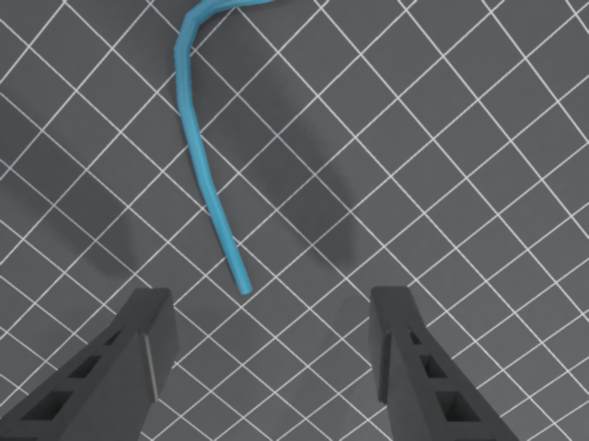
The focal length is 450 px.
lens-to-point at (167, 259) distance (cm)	13.1
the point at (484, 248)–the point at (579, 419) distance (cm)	7.3
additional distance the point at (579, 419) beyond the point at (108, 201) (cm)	2.4
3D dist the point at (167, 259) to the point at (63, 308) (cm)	3.6
